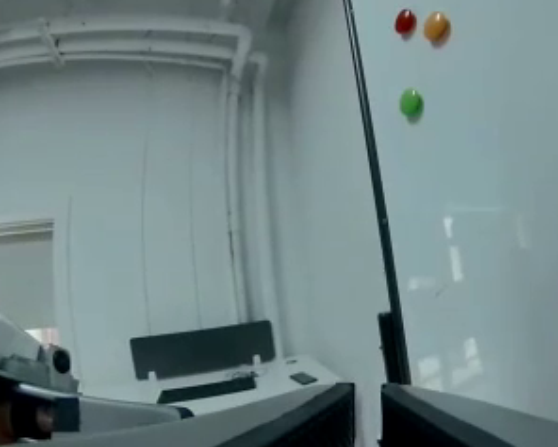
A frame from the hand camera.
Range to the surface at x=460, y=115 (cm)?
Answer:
20.3 centimeters
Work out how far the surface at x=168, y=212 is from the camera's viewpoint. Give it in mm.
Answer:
1855 millimeters
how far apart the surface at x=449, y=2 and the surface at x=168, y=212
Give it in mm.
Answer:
1859 millimeters
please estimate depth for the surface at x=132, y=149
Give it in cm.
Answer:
189.3 centimeters
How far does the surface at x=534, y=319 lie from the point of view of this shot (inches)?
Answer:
5.3 inches
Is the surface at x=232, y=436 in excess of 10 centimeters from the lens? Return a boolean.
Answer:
false
